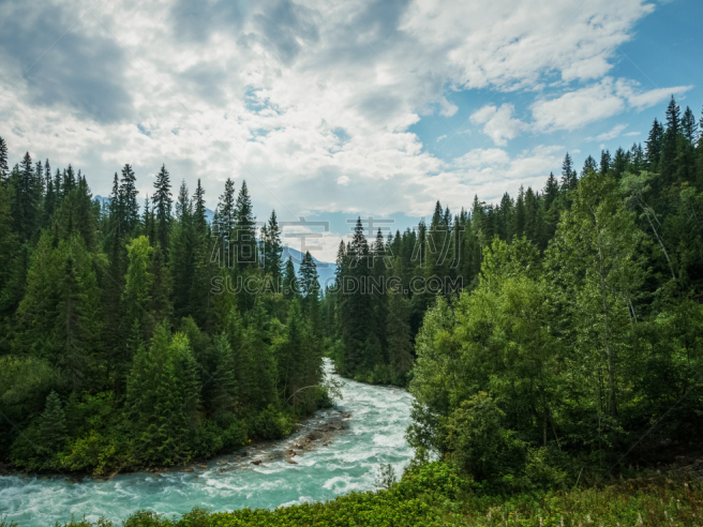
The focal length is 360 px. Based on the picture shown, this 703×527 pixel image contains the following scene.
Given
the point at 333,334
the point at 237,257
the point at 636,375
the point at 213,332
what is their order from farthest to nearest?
the point at 333,334
the point at 237,257
the point at 213,332
the point at 636,375

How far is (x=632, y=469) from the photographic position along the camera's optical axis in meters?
13.3

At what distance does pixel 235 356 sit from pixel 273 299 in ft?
51.8

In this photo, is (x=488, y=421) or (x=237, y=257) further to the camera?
(x=237, y=257)

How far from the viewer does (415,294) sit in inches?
2320

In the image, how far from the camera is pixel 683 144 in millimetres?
64430

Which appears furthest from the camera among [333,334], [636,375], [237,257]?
[333,334]

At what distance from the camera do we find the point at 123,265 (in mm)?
38751

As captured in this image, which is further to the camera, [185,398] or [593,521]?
[185,398]

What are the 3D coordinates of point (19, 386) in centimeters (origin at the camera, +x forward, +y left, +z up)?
(2561, 2419, -895)

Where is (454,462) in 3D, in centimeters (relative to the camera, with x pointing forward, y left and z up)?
(1547, -427, -828)

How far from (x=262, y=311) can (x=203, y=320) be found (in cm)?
628

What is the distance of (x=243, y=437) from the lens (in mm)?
29408

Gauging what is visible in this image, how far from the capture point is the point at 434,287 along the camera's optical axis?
56.8 metres

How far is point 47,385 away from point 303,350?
21.0m

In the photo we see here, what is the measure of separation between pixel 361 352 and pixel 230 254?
23.8 m

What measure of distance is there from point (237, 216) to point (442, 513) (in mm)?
46648

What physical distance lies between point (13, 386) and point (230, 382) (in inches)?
603

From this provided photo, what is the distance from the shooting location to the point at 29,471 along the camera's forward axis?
76.8 ft

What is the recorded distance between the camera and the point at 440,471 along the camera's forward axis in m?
15.5

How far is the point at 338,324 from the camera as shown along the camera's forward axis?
62940mm

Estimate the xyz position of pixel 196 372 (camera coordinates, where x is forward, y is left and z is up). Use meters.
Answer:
(28.37, 12.28, -8.61)

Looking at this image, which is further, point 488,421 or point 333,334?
point 333,334
